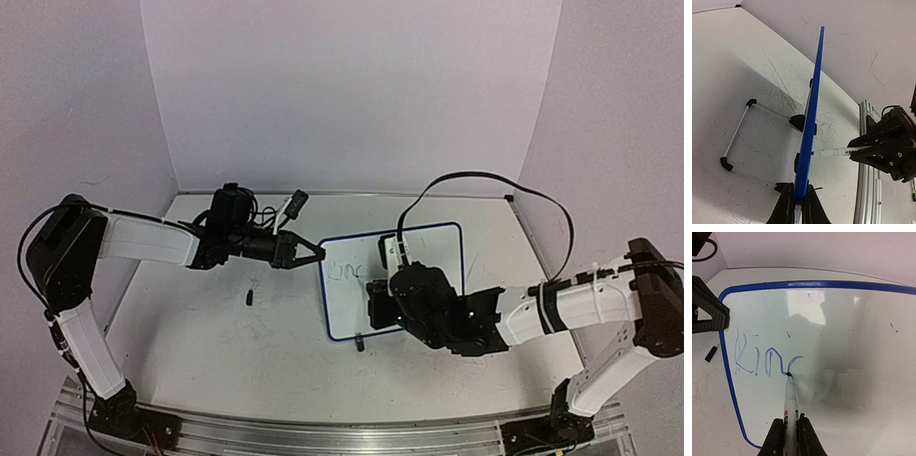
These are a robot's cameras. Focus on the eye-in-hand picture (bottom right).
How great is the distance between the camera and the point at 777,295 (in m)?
0.123

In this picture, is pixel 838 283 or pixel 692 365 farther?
pixel 692 365

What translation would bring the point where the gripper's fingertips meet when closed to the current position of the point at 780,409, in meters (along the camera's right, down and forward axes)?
(-0.019, 0.017, 0.066)

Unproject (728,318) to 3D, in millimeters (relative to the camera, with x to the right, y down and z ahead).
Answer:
(-69, -24, 134)

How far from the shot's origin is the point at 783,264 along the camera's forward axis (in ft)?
1.998

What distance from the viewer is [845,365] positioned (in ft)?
0.447

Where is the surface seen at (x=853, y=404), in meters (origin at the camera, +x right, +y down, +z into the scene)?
(0.050, 0.060, 0.149)

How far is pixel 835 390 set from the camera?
0.145 m

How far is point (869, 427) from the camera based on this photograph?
157 mm

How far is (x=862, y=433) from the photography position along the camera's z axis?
161mm

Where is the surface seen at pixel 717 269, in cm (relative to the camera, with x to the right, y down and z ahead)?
(-42.1, -37.2, 65.6)

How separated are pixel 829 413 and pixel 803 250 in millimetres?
564

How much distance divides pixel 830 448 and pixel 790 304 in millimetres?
175

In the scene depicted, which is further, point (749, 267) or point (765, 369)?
point (749, 267)

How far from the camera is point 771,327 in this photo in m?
0.133

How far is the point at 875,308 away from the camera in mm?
118

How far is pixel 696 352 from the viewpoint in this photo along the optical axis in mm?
345

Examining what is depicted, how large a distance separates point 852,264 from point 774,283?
0.498 m

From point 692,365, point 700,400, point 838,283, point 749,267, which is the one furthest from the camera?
point 749,267

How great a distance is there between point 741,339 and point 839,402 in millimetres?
111

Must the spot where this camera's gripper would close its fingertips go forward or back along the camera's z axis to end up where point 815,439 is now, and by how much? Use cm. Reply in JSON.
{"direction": "back", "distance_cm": 2.5}

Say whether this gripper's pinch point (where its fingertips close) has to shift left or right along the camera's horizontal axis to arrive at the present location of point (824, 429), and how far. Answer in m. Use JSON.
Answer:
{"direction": "right", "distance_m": 0.029}

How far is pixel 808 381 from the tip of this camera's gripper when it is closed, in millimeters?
55

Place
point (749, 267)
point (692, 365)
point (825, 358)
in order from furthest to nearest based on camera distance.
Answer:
point (749, 267), point (692, 365), point (825, 358)

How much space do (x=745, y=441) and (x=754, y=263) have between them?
0.691 meters

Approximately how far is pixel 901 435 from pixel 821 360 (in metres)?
0.152

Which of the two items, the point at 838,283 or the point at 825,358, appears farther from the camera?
the point at 825,358
